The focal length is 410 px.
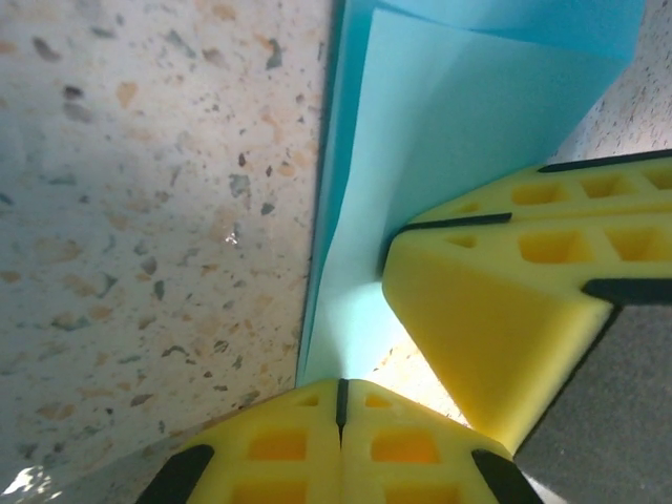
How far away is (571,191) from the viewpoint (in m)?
0.079

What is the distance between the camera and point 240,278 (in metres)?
0.064

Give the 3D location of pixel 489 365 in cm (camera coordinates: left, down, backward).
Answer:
(-2.4, 1.8, -6.4)

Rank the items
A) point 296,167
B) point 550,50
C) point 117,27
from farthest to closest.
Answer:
point 550,50, point 296,167, point 117,27

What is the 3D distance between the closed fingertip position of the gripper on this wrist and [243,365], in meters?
0.031

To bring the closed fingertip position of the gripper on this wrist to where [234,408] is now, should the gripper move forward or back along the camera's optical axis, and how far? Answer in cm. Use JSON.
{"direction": "back", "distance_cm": 1.8}

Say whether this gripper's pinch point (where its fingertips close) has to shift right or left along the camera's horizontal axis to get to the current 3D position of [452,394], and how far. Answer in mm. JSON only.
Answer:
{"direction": "right", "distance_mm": 20}

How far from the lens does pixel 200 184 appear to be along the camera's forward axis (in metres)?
0.054

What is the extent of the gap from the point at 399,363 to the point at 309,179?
0.063 metres

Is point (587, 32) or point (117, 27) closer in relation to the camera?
point (117, 27)

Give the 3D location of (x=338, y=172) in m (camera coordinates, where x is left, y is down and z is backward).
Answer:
(0.000, -0.013, -0.068)

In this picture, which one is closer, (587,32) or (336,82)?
(336,82)

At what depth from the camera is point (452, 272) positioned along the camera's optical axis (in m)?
0.067

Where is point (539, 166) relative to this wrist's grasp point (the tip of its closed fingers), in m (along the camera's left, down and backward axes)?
(-0.047, -0.054, -0.003)

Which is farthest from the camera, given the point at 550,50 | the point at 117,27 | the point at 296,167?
the point at 550,50

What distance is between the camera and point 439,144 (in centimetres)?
7.9

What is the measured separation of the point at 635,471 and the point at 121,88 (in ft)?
0.282

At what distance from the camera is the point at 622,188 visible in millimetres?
78

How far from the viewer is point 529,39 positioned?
87 mm

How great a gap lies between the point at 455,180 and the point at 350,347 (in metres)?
0.043

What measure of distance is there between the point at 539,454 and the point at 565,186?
0.051m

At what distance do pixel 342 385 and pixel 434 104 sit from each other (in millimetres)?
58

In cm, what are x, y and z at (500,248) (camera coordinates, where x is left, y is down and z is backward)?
(-2.7, -0.1, -6.7)

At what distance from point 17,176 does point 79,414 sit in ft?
0.110

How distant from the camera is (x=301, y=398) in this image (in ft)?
0.261

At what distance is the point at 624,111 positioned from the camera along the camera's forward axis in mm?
140
